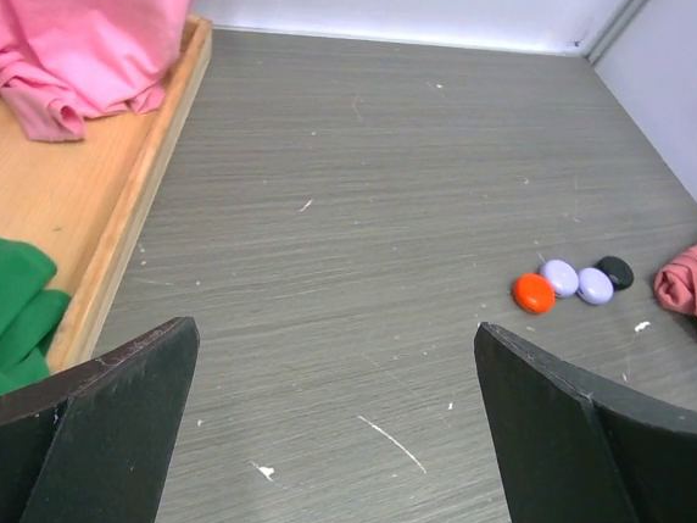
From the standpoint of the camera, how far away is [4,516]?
0.06 m

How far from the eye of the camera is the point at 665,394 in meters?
0.56

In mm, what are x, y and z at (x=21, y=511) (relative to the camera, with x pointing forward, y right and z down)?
(66, -47, 36)

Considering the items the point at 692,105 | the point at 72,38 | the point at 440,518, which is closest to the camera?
the point at 440,518

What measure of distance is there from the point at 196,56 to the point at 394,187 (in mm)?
284

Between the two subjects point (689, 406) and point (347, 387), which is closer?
point (347, 387)

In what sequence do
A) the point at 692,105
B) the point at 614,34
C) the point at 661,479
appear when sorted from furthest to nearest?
the point at 614,34 > the point at 692,105 > the point at 661,479

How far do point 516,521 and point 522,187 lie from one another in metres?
0.63

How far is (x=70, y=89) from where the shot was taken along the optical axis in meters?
0.52

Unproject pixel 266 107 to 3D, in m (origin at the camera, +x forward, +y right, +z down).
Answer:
(0.627, -0.108, -0.200)

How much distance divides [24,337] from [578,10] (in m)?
1.01

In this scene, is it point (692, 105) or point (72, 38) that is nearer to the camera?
point (72, 38)

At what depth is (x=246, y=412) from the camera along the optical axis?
16.22 inches

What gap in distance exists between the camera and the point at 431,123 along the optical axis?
708 mm

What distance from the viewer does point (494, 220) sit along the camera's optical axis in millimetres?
633

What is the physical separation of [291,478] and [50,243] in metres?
0.31

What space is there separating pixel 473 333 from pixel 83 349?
381 mm

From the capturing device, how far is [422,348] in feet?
1.63

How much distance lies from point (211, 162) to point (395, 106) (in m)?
0.30

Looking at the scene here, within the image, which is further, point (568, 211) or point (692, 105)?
point (692, 105)

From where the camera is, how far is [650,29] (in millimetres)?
891

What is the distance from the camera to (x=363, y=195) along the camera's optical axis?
59.1 centimetres

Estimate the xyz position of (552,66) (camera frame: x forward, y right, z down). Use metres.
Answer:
(0.910, 0.385, -0.368)
